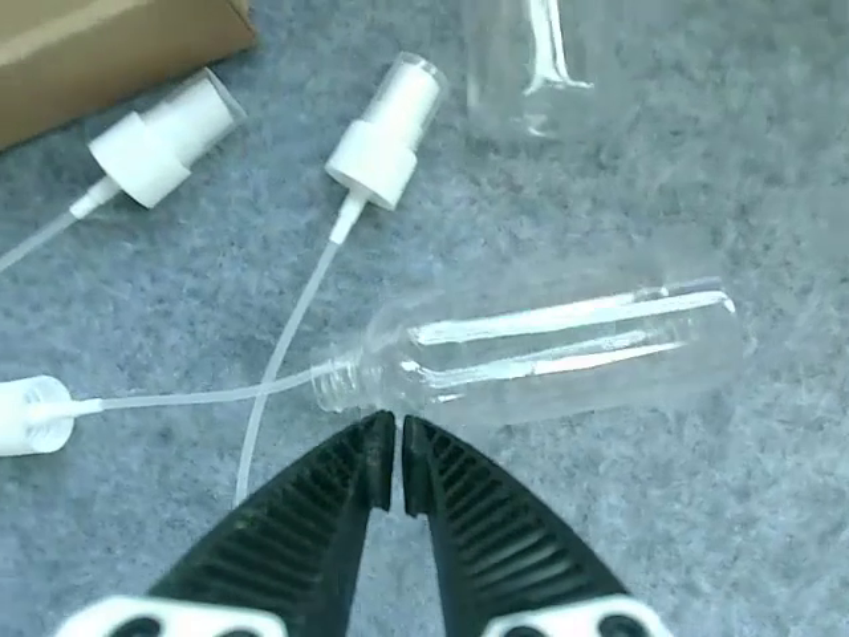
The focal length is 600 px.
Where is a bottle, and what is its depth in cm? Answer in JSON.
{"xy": [520, 345], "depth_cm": 18.7}
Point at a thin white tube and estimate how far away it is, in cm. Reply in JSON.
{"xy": [308, 295], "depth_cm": 18.9}
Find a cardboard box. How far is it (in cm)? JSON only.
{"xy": [74, 56], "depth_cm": 15.5}
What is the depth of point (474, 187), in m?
0.19
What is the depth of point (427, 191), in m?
0.19
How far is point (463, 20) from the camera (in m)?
0.19
